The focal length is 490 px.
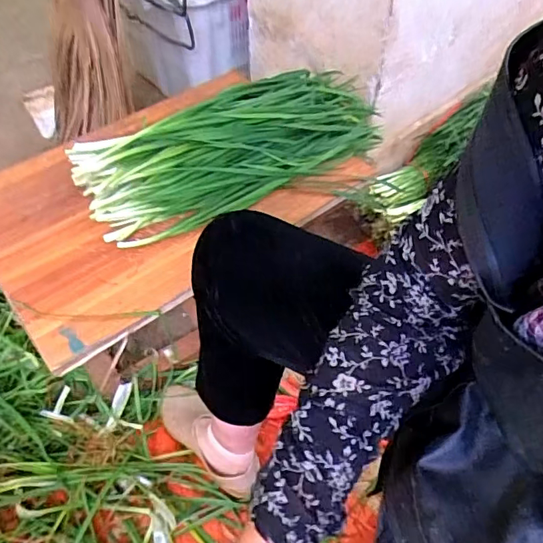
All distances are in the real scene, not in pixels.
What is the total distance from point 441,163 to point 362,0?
1.252 ft

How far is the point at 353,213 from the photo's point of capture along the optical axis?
1048 mm

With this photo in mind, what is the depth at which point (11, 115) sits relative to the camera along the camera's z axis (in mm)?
1223

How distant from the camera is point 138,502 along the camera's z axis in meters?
0.715

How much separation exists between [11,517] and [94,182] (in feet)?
1.611

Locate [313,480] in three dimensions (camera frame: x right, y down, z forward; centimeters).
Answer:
(2.6, 13.0, 30.8)

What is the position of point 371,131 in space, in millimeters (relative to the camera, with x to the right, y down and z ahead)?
(164, -228, 807)

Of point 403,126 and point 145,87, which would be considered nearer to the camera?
point 403,126

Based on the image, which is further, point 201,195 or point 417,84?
point 417,84

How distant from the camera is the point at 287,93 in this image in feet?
2.521

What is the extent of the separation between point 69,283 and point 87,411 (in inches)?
10.44

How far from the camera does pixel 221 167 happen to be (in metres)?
0.691

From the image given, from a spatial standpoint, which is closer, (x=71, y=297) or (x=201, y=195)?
(x=71, y=297)

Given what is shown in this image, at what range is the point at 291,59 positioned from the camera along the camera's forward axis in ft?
3.373

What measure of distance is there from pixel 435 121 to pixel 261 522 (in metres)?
0.966

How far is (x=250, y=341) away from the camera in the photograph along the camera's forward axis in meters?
0.504

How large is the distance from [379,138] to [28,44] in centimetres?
108.7

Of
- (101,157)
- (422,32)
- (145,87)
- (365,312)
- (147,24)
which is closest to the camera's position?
(365,312)

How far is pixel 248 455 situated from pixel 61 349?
0.954 ft

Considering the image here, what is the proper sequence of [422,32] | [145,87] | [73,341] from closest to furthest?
[73,341], [422,32], [145,87]

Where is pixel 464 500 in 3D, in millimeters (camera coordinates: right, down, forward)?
(130, 154, 333)

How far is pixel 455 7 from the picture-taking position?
0.866 metres

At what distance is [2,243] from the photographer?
0.670 metres
